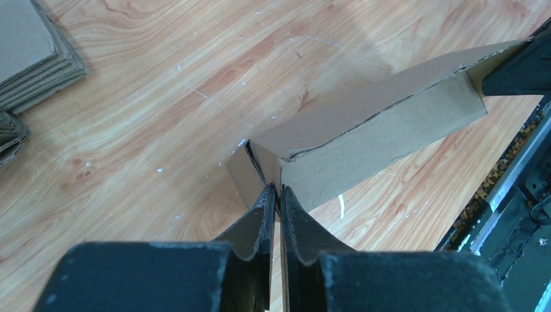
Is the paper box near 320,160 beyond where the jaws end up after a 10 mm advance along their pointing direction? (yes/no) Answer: Yes.
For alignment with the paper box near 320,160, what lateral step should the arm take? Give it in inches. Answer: Right: 1.0 in.
